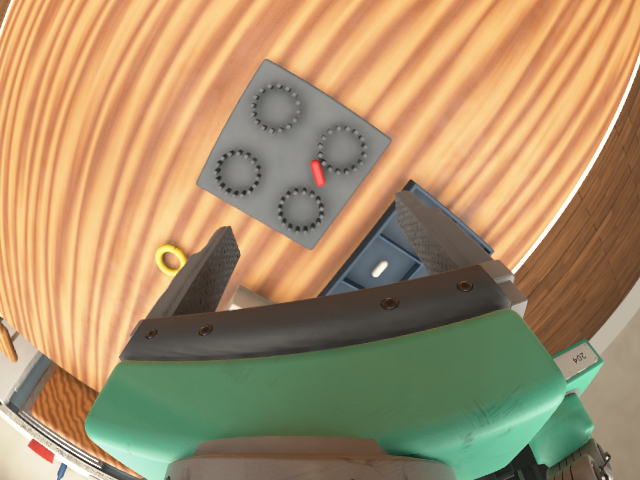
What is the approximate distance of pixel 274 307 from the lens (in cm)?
7.6

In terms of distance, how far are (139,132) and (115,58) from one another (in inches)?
4.65

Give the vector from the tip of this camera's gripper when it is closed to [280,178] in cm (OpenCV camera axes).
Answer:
(-4.4, -6.4, 14.8)

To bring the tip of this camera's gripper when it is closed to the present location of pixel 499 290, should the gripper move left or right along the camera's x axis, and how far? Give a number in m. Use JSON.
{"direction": "right", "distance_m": 0.050}

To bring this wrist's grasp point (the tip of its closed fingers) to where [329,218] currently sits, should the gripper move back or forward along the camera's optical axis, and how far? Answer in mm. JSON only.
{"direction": "forward", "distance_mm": 173}

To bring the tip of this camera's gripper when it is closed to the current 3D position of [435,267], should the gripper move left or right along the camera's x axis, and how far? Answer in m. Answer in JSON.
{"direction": "right", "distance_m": 0.056}

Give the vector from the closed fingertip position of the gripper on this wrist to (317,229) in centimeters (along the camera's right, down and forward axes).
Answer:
(0.1, -0.4, 17.9)

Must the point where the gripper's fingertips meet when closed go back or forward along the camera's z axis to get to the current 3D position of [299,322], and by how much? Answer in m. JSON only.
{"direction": "back", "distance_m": 0.117}

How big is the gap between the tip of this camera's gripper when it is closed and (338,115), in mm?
177

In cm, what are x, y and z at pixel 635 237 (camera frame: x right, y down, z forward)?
(262.7, -2.1, 127.2)

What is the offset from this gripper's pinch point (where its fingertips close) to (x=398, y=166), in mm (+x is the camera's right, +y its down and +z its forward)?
(102, -82, 151)

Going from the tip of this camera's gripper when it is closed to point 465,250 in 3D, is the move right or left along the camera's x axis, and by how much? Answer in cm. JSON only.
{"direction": "right", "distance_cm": 6.0}

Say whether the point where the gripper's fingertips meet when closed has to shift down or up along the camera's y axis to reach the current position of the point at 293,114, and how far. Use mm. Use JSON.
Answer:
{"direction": "up", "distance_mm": 133}

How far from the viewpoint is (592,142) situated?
12.04 inches

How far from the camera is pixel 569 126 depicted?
0.979 ft

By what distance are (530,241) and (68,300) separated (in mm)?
925

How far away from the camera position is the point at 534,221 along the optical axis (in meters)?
0.373

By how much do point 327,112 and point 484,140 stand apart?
0.214 metres

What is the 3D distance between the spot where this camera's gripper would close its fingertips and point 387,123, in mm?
200

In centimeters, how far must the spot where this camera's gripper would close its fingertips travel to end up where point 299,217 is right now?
17.4
